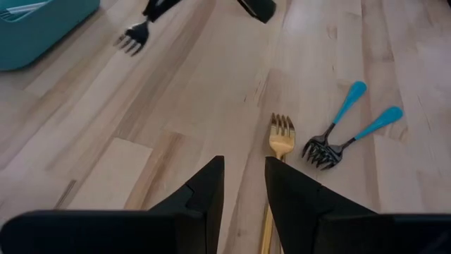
[request] What's the left-right separation from the fingertips to the blue-handled forks at x=378, y=123, in mm?
[reply] 176 millimeters right, approximately.
[request] If the end effector travels 70 millimeters straight along where it's pointed, does it stop short of the blue-handled forks at x=378, y=123?
[reply] Yes
